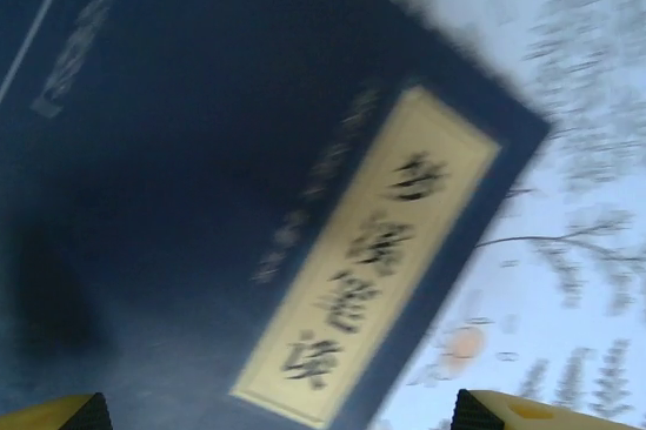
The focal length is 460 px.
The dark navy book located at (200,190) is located 0.052 m from the end effector's fingertips.
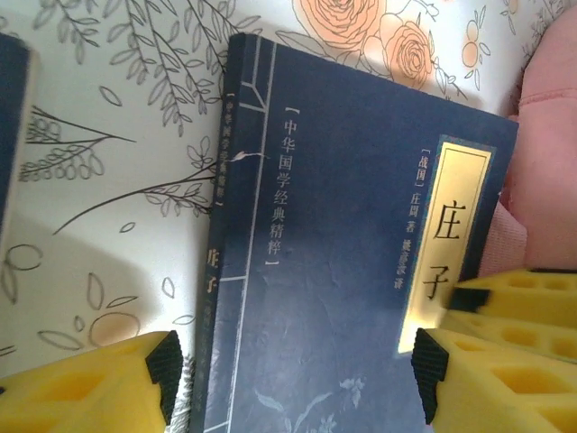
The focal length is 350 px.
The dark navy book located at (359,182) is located 0.057 m from the end effector's fingertips.
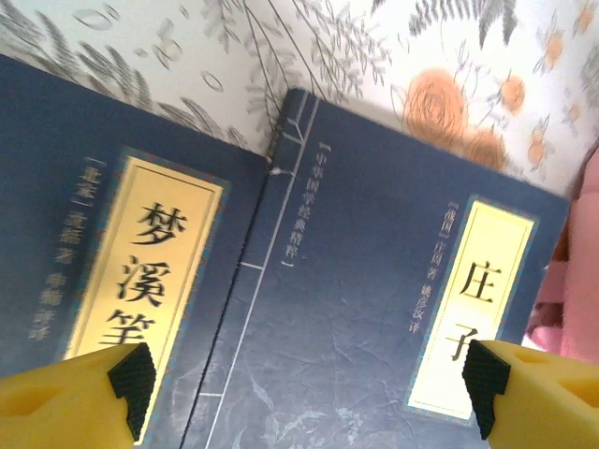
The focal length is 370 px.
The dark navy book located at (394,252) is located 0.068 m from the end effector's fingertips.
